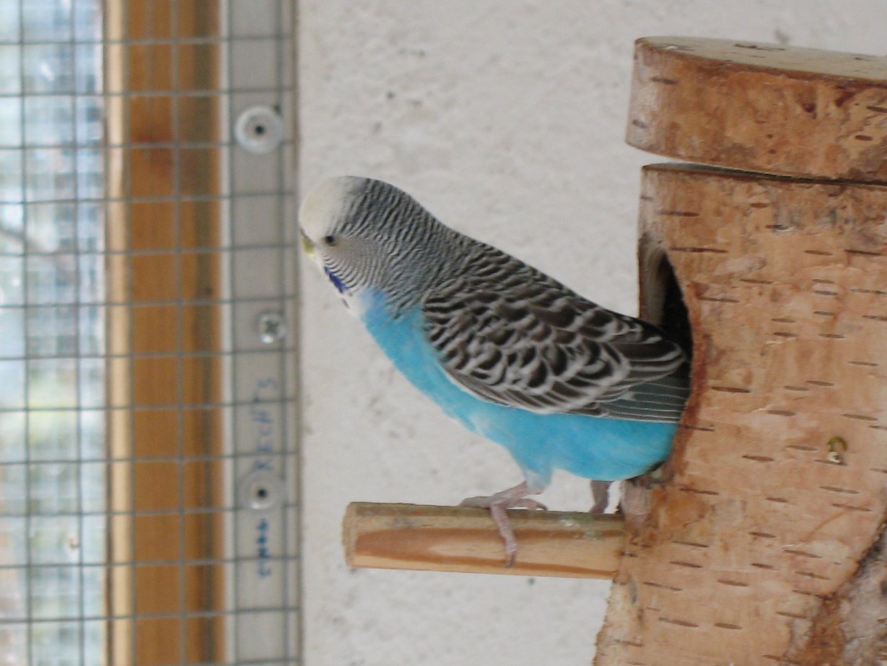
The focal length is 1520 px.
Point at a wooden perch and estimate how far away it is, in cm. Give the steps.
Pixel: (481, 539)
Endpoints: (343, 534), (622, 547)
Apparent size = sqrt((622 - 343)**2 + (547 - 534)**2) = 279 px
Real size ~ 6.8 cm
Depth = focal length * real size / apparent size = 1520 * 6.8 / 279 = 37.0 cm
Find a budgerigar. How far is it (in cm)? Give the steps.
Pixel: (499, 342)
Endpoints: (305, 201), (662, 459)
Apparent size = sqrt((662 - 305)**2 + (459 - 201)**2) = 440 px
Real size ~ 11.2 cm
Depth = focal length * real size / apparent size = 1520 * 11.2 / 440 = 38.7 cm
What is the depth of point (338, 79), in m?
0.533
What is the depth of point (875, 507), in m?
0.354
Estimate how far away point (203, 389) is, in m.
0.533
